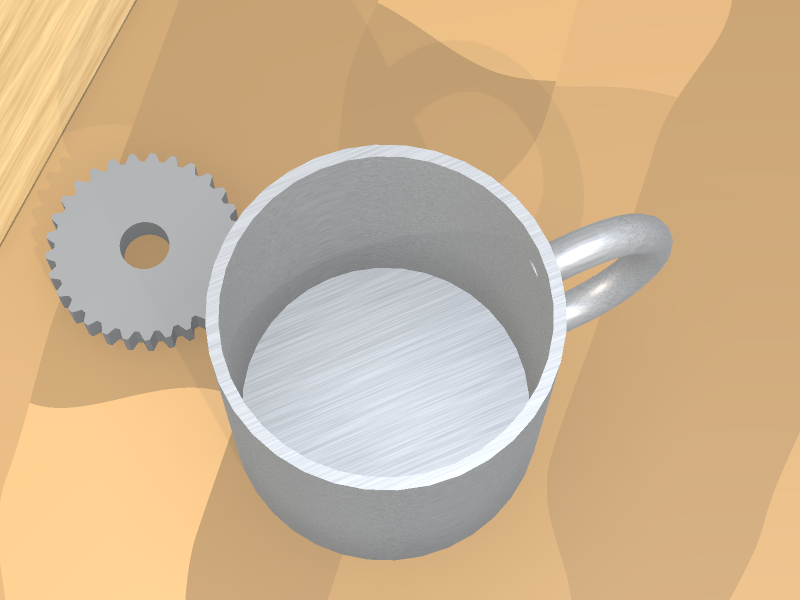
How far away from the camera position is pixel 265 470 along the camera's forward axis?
50.5cm

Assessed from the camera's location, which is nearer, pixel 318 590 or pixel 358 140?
pixel 318 590

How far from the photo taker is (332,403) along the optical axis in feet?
1.85

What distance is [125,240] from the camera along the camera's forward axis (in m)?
0.57

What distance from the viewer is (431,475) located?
47.1 cm

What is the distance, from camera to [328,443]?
0.56 meters

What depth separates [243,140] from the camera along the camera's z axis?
590 millimetres

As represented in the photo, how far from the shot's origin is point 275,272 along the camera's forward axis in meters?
0.54

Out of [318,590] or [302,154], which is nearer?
[318,590]

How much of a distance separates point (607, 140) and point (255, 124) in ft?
0.33

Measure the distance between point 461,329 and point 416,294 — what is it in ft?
0.05

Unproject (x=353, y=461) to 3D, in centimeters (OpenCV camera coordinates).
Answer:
(-1.2, 4.3, 55.8)

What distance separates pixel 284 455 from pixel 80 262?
12.2cm

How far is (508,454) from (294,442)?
0.09 metres

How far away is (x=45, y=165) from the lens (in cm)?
58.7

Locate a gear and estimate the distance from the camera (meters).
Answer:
(125, 218), 0.571 meters

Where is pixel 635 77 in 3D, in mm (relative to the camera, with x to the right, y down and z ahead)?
(67, -63, 596)
